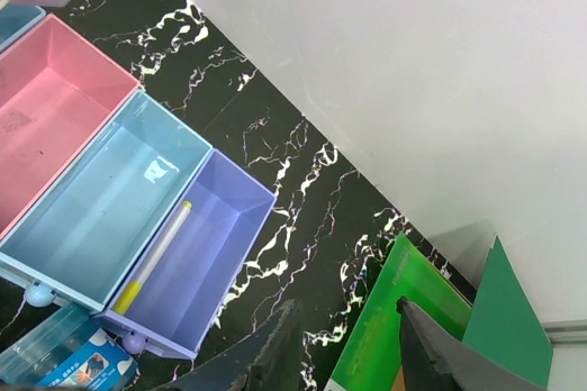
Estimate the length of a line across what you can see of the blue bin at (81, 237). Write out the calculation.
True size ≈ 16.9 cm
Edges: (43, 285), (176, 119)
Size in pixels = √((176 - 43)² + (285 - 119)²) = 213 px
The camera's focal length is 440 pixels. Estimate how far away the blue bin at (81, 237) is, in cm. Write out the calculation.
Depth = focal length × true size / size in pixels = 440 × 16.9 / 213 = 34.9 cm
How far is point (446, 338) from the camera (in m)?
0.106
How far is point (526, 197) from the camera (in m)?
0.518
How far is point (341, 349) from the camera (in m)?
0.526
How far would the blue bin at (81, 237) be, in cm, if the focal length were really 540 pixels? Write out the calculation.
Depth = focal length × true size / size in pixels = 540 × 16.9 / 213 = 42.8 cm
